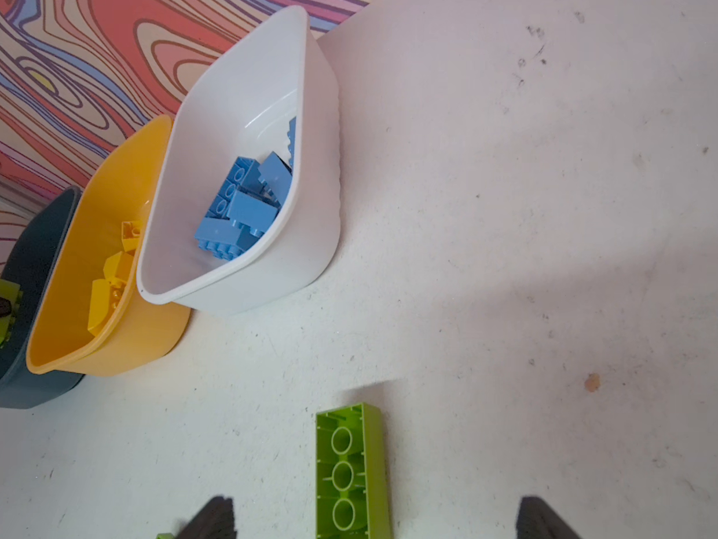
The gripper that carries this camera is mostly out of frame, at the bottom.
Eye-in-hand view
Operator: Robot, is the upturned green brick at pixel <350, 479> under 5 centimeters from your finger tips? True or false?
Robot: false
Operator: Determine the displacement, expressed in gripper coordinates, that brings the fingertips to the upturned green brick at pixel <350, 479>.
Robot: 0.8 centimeters left / 8.1 centimeters down / 7.7 centimeters forward
